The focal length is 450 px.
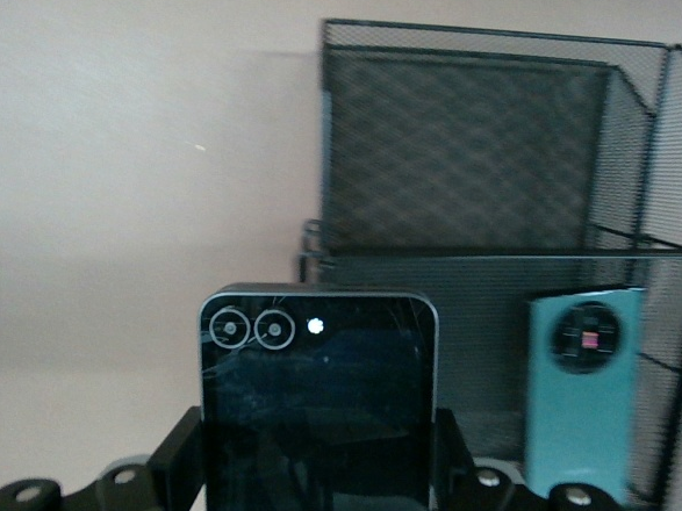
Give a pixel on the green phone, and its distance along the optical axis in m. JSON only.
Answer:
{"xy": [583, 389], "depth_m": 0.270}

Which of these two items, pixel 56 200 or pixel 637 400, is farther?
pixel 56 200

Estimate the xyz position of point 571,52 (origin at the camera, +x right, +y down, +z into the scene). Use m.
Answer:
(0.189, -0.167, 0.363)

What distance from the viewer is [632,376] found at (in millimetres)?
273

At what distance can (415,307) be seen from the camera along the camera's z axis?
0.449 ft

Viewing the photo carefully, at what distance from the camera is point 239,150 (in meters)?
0.358

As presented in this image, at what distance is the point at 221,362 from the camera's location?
137mm

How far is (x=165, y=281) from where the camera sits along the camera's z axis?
37.4 centimetres

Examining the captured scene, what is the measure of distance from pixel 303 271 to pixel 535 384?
0.199 meters

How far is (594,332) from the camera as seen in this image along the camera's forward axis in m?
0.263

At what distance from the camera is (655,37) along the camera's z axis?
14.53 inches

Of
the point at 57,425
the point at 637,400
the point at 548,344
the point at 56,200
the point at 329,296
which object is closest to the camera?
the point at 329,296

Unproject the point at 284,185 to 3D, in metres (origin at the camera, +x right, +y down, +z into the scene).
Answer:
(-0.046, -0.057, 0.367)

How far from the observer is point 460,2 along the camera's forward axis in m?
0.350

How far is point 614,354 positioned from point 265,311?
0.236 metres

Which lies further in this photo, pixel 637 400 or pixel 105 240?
pixel 105 240

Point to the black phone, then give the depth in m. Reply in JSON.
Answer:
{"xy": [316, 418], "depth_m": 0.140}

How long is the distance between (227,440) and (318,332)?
45 millimetres

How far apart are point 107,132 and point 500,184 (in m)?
0.317
